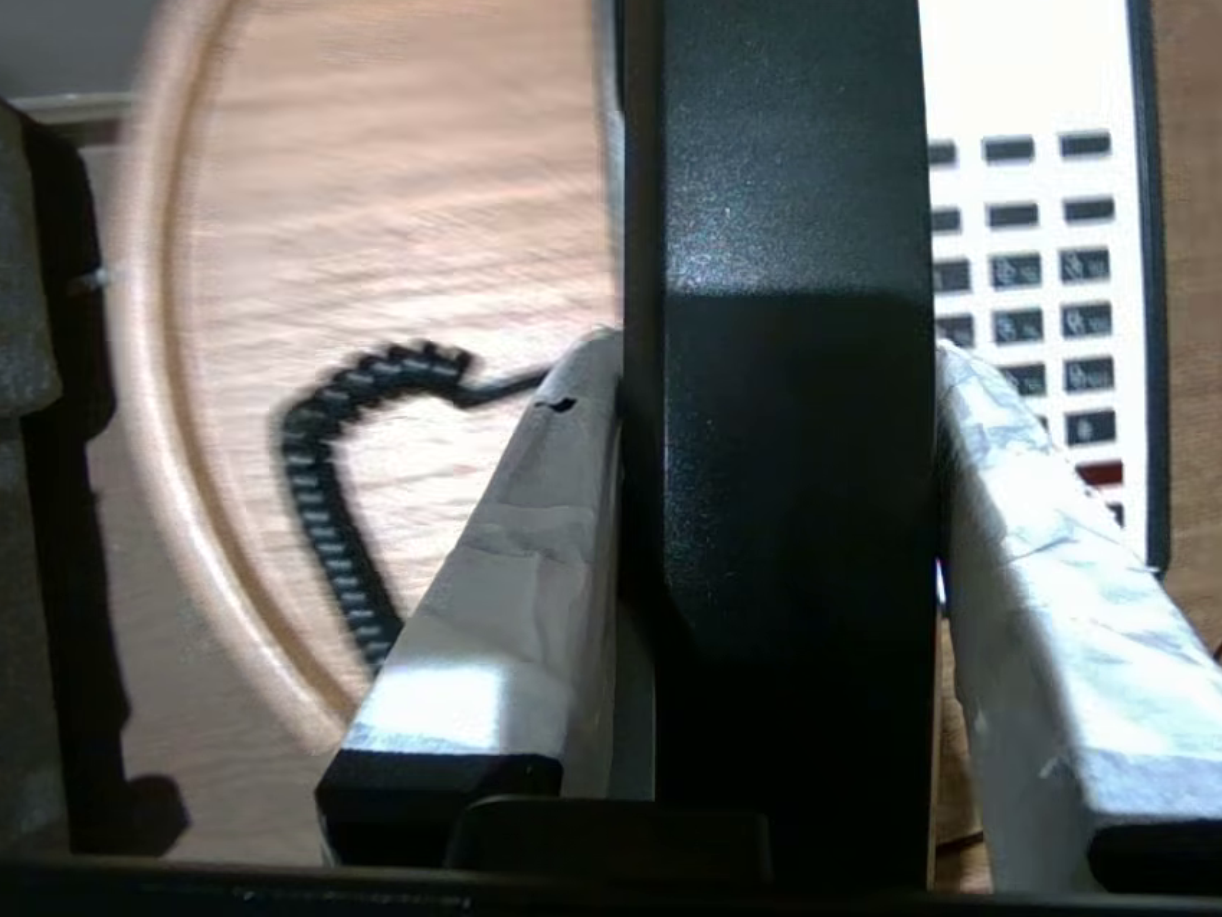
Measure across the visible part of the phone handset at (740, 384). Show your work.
True size ≈ 3.2 cm
Endpoints: (625, 384), (931, 384)
Size in the image = 931 − 625 = 306 px
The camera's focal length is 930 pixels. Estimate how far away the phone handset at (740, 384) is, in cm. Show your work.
Depth = focal length × true size / size in the image = 930 × 3.2 / 306 = 9.7 cm
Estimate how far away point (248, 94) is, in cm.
27.2
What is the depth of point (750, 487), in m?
0.094
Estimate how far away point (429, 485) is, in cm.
27.3
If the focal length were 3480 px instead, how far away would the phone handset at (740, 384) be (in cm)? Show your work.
Depth = focal length × true size / size in the image = 3480 × 3.2 / 306 = 36.4 cm
